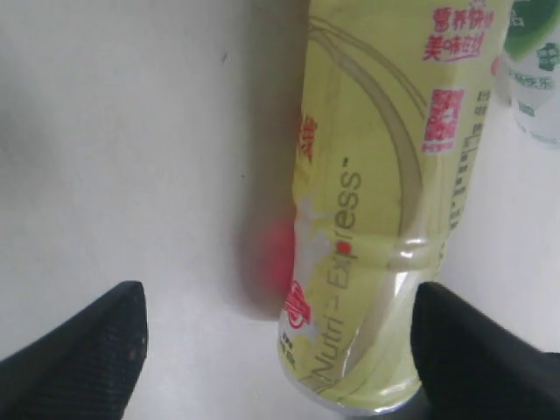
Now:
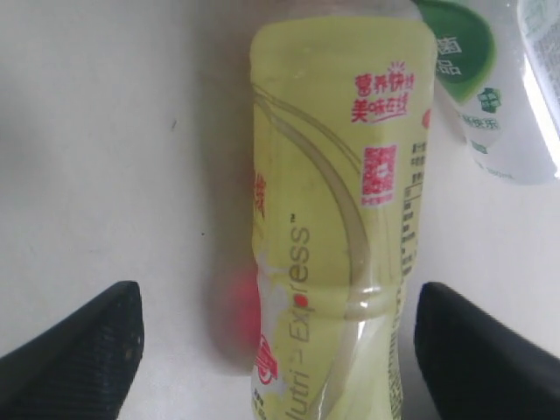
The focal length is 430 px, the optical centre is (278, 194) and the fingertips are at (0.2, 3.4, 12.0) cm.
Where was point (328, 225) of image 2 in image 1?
[382, 171]
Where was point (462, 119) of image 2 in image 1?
[513, 77]
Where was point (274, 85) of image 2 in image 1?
[340, 16]
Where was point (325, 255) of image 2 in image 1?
[376, 202]
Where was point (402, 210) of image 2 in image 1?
[458, 161]
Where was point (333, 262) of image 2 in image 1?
[383, 210]
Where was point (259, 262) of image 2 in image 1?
[300, 207]
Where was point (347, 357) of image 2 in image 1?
[384, 307]
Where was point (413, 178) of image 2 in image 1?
[474, 128]
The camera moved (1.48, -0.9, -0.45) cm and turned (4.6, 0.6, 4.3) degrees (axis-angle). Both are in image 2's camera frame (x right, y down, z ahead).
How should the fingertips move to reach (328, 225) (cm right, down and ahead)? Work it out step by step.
Match in image 1: (382, 171)
Lens distortion: small
With the camera's turn undone = (382, 171) rotated by (-4.6, -0.6, -4.3) degrees = (376, 198)
Shift in x = 376 - 328 = 48 px
Pixels from centre = 376 - 278 = 98 px
Depth = (focal length · move right - pixels from centre · move ahead) / shift = (430 · 1.48 - 98 · (-0.45)) / 48 = (636.4 - (-44.1)) / 48 = 680.5 / 48 = 14.2 cm
Right of the camera = (x - centre x) · depth / focal length = (328 - 278) · 14.2 / 430 = 1.7 cm
Down from the camera = (y - centre y) · depth / focal length = (225 - 194) · 14.2 / 430 = 1.0 cm
From the fingertips = (right, down, depth) - fingertips = (1.7, 1.0, 14.2) - (0.2, 3.4, 12.0) = (1.5, -2.4, 2.2) cm
Between the fingers? no
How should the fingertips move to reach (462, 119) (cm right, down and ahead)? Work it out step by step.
Match in image 1: (513, 77)
Lens distortion: small
With the camera's turn undone = (513, 77) rotated by (-4.6, -0.6, -4.3) degrees = (495, 97)
Shift in x = 495 - 462 = 33 px
Pixels from centre = 495 - 278 = 217 px
Depth = (focal length · move right - pixels from centre · move ahead) / shift = (430 · 1.48 - 217 · (-0.45)) / 33 = (636.4 - (-97.65)) / 33 = 734.05 / 33 = 22.2 cm
Right of the camera = (x - centre x) · depth / focal length = (462 - 278) · 22.2 / 430 = 9.5 cm
Down from the camera = (y - centre y) · depth / focal length = (119 - 194) · 22.2 / 430 = -3.9 cm
From the fingertips = (right, down, depth) - fingertips = (9.5, -3.9, 22.2) - (0.2, 3.4, 12.0) = (9.3, -7.3, 10.2) cm
Between the fingers? no
